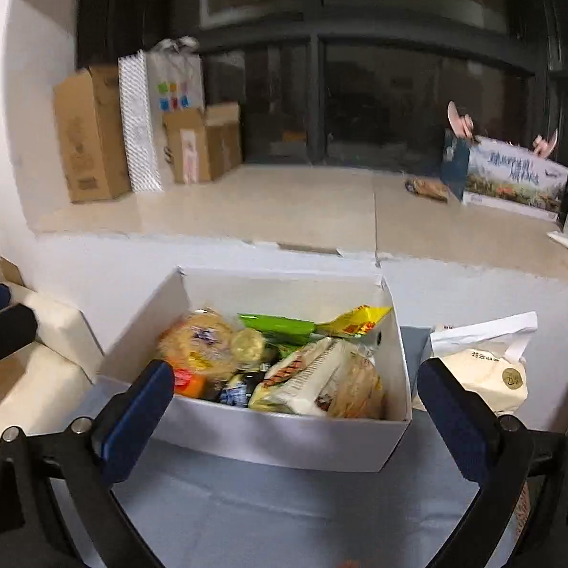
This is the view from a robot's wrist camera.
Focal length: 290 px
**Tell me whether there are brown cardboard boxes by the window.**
Yes, there are.

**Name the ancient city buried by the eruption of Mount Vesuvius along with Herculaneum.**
Pompeii

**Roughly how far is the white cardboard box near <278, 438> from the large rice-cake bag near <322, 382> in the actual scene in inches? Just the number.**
2.7

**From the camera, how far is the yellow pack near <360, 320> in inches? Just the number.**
11.7

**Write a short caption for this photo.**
Gripper facing packaged goods below a windowsill

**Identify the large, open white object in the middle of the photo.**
It is an open box holding packaged items.

